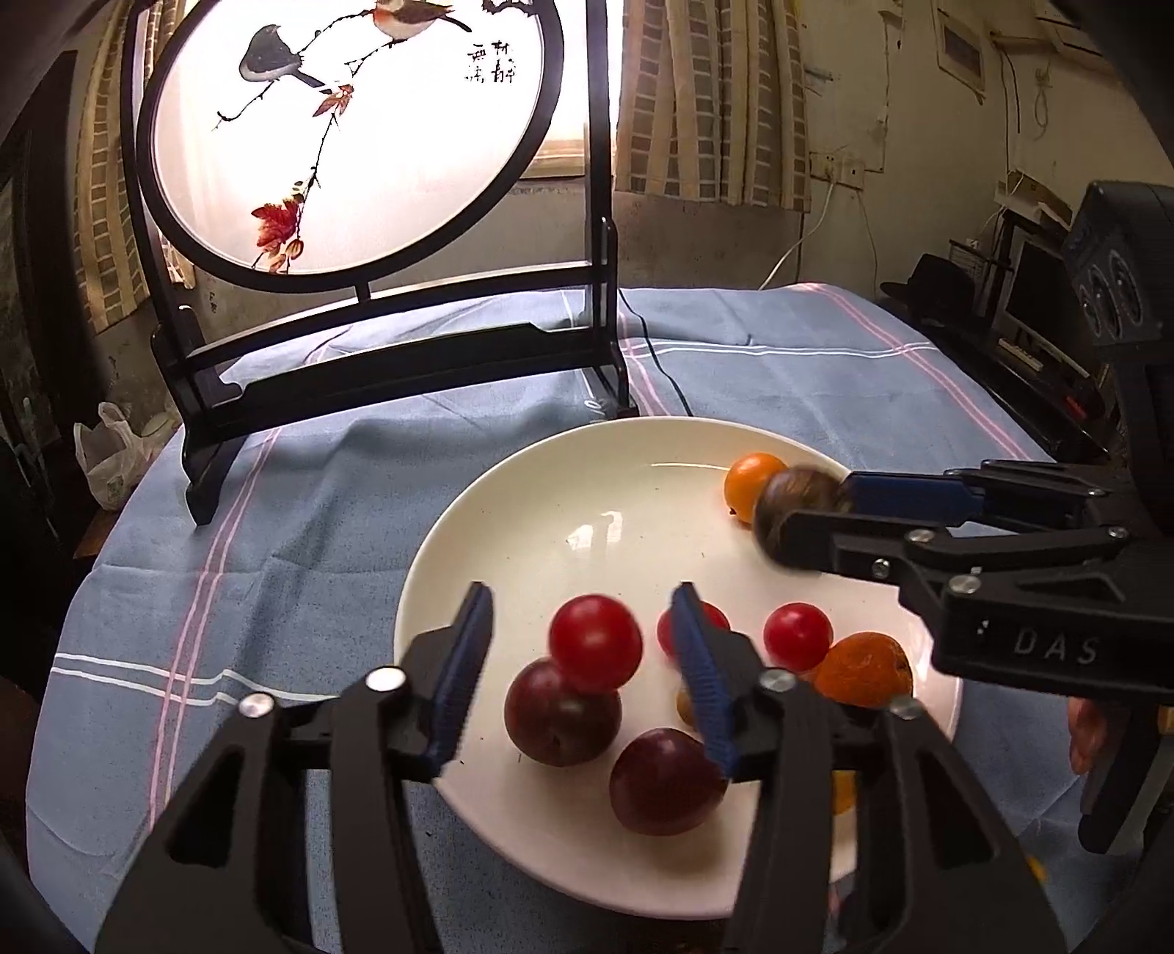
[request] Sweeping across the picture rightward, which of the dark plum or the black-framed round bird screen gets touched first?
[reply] the black-framed round bird screen
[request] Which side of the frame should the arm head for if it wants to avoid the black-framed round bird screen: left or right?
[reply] right
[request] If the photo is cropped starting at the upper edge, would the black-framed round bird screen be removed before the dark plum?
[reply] yes
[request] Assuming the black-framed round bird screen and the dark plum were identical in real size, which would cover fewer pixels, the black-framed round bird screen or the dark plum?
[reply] the black-framed round bird screen
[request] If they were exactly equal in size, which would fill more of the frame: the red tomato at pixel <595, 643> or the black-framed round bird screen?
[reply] the red tomato
